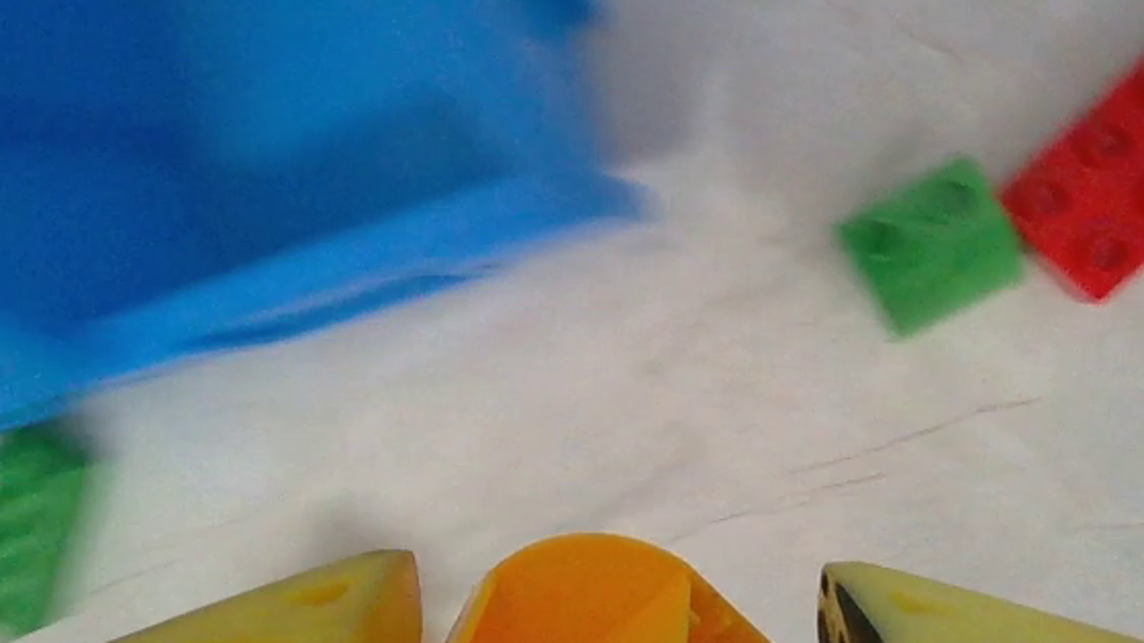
Would the small green brick seen at [936, 243] go between two walls 7.6 cm apart?
Answer: yes
Depth to the small green brick seen at [936, 243], please. Answer in cm.
Answer: 16.6 cm
